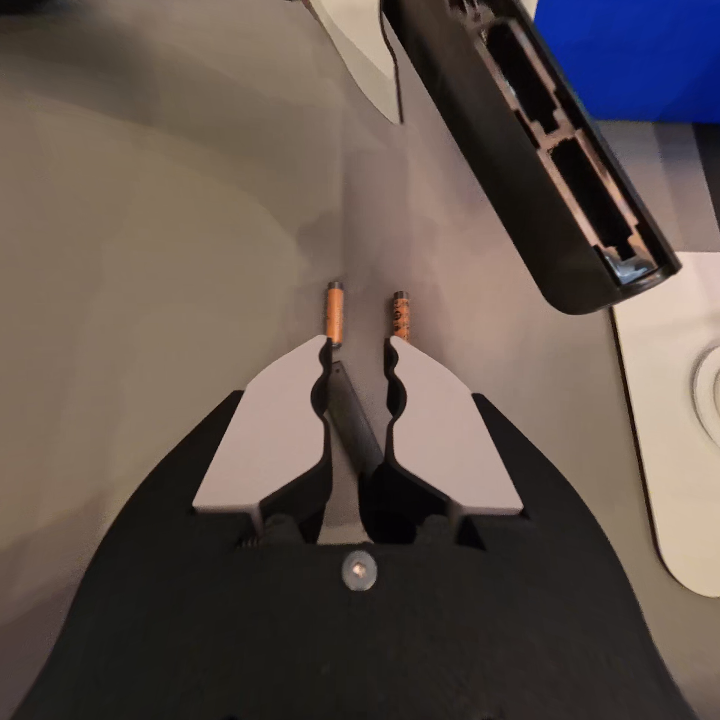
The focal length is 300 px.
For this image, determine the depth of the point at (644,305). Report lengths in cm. 22 centimetres.
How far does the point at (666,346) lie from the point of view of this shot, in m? 0.21 metres.
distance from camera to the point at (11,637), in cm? 16 centimetres.
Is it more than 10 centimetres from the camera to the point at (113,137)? Yes.
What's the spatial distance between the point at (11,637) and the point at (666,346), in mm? 428 millimetres.
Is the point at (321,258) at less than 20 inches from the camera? Yes.
